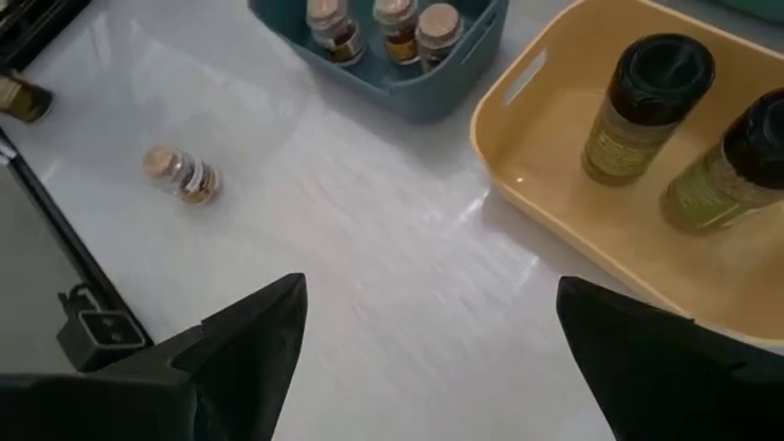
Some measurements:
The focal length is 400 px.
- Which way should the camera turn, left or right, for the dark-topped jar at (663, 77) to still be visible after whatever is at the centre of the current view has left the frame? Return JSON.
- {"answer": "right"}
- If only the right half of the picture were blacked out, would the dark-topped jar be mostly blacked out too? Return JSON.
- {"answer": "yes"}
